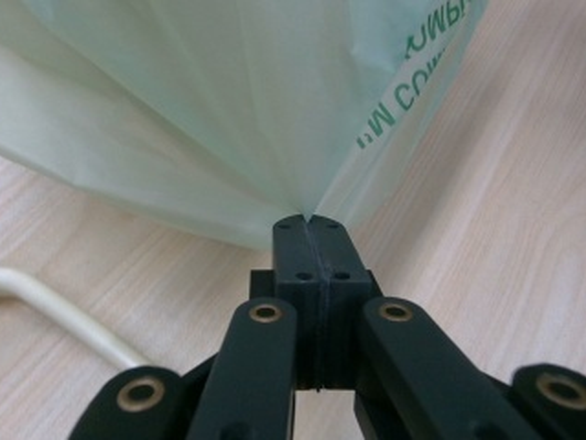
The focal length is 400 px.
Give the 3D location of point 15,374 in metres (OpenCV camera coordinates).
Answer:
(-0.105, 0.059, 0.143)

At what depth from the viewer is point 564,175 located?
221 millimetres

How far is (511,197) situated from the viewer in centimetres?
21.0

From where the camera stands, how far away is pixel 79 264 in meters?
0.17

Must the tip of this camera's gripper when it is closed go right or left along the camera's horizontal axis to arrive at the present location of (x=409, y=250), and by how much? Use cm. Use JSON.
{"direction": "right", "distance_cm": 5.1}

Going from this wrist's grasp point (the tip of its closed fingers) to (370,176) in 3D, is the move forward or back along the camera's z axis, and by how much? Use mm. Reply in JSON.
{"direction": "forward", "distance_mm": 41}

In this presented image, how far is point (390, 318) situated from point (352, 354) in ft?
0.05

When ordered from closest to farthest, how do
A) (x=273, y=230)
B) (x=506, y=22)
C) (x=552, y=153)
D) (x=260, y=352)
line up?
(x=260, y=352) < (x=273, y=230) < (x=552, y=153) < (x=506, y=22)

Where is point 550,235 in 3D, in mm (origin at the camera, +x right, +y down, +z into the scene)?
(126, 8, 201)

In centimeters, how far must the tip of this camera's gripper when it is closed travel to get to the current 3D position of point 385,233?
8.7

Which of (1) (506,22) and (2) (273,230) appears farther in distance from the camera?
(1) (506,22)

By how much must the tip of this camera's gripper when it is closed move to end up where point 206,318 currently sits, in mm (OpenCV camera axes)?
(-39, 33, 48)

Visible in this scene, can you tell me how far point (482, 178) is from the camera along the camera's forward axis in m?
0.21

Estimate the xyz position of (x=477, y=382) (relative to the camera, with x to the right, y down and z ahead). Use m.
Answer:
(0.025, 0.022, 0.056)

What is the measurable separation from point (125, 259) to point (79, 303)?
2.5 centimetres

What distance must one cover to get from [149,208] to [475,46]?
23.9 centimetres

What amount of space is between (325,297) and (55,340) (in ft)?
0.41

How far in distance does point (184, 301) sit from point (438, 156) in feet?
0.50

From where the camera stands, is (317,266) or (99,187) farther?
(99,187)

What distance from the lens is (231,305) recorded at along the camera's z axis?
0.545 ft

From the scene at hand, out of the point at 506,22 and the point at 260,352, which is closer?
the point at 260,352

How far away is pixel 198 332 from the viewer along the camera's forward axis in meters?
0.16

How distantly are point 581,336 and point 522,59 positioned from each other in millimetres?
182

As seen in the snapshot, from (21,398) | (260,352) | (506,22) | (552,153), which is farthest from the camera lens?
(506,22)

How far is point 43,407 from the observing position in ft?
0.46

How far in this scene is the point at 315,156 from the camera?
0.13 metres

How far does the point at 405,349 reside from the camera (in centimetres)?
6.2
